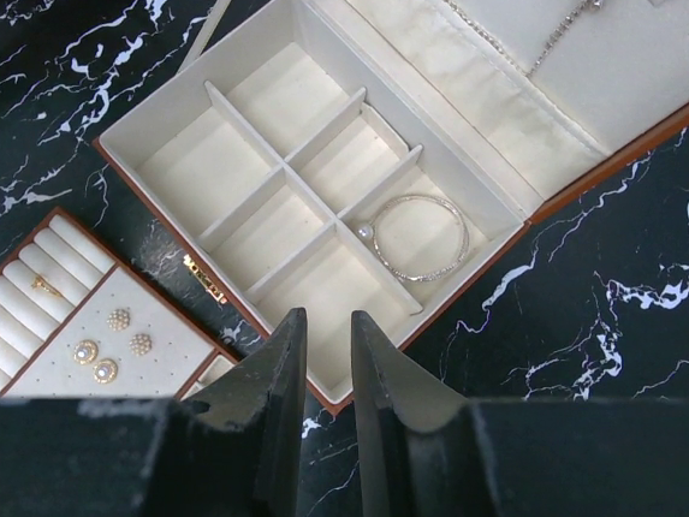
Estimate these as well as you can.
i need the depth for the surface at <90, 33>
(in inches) around 14.4 inches
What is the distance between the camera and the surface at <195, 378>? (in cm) around 31.1 centimetres
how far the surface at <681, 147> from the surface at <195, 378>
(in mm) around 413 millimetres
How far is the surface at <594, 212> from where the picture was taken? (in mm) around 368 millimetres
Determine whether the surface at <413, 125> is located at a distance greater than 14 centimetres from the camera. yes
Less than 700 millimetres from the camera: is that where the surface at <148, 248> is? yes
